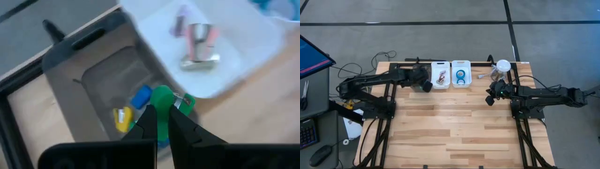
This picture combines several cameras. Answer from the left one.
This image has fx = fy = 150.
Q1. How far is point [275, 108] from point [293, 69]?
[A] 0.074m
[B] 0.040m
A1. A

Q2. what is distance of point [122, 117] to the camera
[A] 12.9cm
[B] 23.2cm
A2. B

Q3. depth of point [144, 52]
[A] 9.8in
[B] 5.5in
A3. A

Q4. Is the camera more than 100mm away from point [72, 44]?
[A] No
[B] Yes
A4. B

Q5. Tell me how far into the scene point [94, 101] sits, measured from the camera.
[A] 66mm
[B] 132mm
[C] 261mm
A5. C

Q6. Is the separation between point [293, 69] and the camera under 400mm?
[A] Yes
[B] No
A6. A

